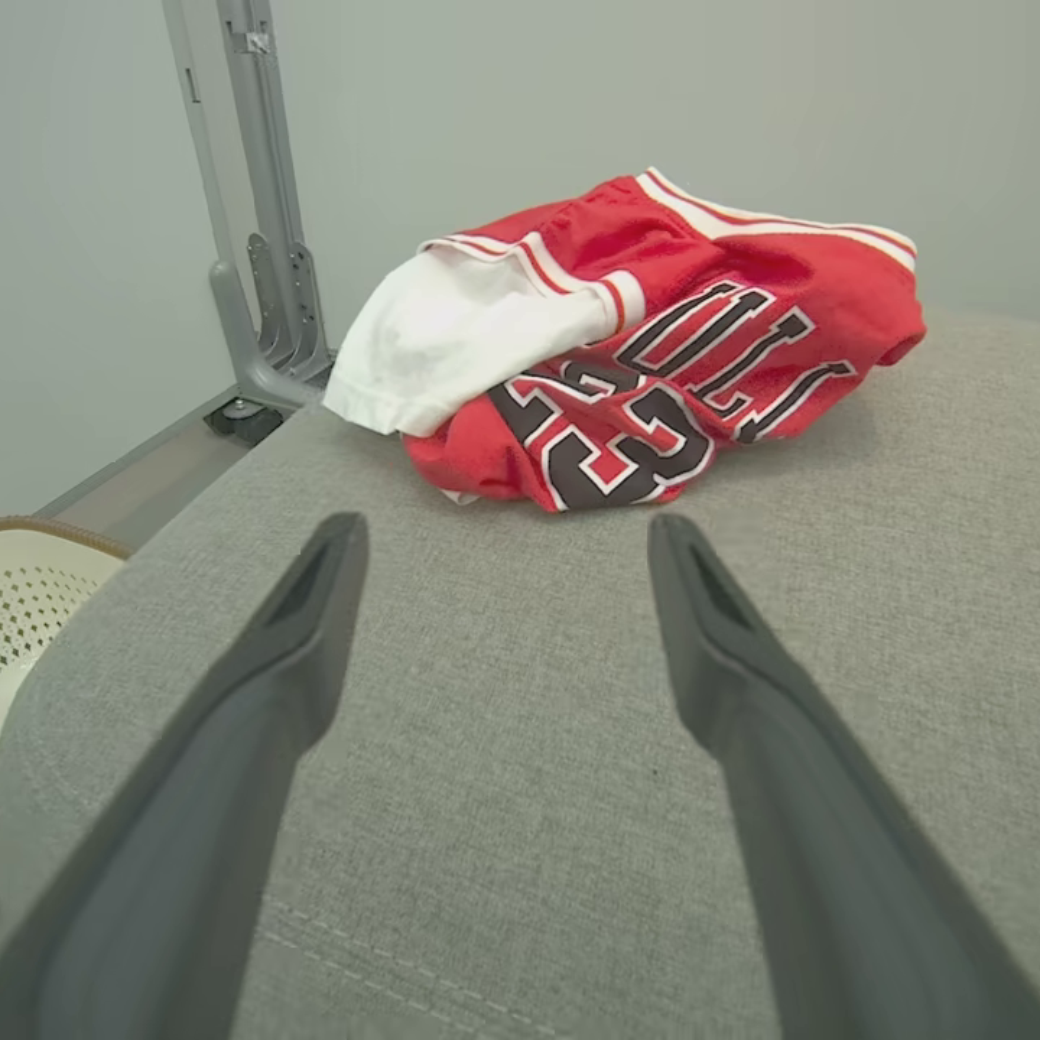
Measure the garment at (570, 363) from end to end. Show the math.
True size ≈ 23.7 cm
Opposite edges: (375, 429), (913, 248)
Size in pixels = √((913 - 375)² + (429 - 248)²) = 568 px
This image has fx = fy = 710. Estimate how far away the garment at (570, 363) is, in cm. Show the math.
Depth = focal length · true size / size in pixels = 710 · 23.7 / 568 = 29.6 cm
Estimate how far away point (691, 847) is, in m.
0.187
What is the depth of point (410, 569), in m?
0.265
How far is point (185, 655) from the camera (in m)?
0.245
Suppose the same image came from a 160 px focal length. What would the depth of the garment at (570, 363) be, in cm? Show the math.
Depth = focal length · true size / size in pixels = 160 · 23.7 / 568 = 6.7 cm
